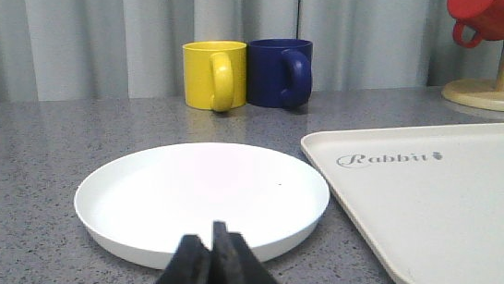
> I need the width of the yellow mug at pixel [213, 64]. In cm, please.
about 8.5 centimetres
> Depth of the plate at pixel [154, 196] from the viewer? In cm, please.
about 36.8 centimetres
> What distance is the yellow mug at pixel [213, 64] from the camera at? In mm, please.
about 572 millimetres
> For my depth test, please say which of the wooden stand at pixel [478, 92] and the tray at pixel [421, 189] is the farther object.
the wooden stand
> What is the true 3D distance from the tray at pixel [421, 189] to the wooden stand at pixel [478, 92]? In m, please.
about 0.333 metres
